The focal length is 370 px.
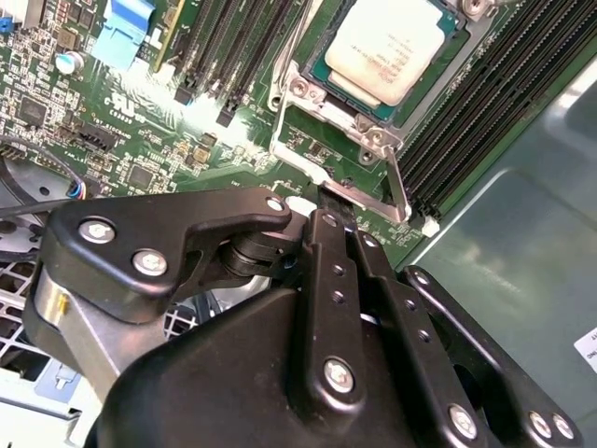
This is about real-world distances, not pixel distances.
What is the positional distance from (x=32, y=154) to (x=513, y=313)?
0.248m

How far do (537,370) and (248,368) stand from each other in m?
0.127

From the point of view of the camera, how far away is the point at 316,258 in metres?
0.097

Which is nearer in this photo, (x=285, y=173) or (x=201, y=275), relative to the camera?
(x=201, y=275)

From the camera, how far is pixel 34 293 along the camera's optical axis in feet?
0.246

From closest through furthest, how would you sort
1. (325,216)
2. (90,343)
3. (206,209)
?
(90,343)
(206,209)
(325,216)

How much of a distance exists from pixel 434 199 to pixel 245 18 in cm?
13.5

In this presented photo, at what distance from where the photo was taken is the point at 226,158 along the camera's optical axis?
198 millimetres

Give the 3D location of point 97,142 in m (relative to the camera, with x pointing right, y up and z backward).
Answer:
(-0.103, 0.041, -0.190)

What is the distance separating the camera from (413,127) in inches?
7.50

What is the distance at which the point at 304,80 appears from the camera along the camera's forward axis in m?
0.172

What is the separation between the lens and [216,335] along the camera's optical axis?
2.64 inches

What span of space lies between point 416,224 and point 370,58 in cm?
8.9

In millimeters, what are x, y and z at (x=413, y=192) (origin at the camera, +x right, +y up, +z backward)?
(65, 16, -207)

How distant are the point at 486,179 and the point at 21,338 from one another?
26.1cm

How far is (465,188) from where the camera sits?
0.684ft

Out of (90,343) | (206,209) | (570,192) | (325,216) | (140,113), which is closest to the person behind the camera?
(90,343)

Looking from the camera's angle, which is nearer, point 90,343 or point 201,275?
point 90,343

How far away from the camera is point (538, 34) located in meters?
0.168

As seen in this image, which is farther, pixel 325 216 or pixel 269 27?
pixel 269 27

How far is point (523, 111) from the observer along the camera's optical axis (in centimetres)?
18.5

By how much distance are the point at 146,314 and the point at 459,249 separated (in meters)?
0.177

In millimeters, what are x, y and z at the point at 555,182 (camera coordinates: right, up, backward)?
(117, 18, -166)
